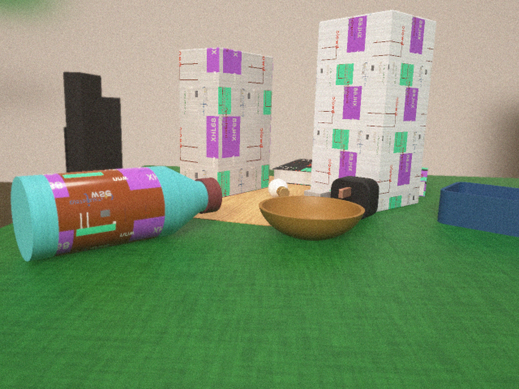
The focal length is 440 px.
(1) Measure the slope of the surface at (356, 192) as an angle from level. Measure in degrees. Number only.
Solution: 90
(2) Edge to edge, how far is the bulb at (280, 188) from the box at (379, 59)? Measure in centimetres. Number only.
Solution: 3.0
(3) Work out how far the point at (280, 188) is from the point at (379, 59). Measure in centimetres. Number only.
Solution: 16.5
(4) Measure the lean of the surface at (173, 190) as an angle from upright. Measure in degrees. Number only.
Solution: 29
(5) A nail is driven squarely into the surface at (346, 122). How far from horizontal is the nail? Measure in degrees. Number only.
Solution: 0
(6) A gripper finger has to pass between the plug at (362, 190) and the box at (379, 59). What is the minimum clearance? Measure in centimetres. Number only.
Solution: 1.7
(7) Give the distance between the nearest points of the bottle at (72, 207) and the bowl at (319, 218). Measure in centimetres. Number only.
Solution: 3.1
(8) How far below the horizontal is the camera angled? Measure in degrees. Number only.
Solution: 11
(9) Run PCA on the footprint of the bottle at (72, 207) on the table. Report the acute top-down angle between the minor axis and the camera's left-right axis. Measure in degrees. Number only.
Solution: 50
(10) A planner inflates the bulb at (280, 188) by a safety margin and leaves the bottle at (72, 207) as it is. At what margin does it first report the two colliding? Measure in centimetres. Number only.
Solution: 11.2
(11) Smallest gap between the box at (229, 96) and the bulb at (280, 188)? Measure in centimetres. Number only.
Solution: 3.6
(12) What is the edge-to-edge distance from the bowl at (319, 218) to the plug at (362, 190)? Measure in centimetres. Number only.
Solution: 1.0
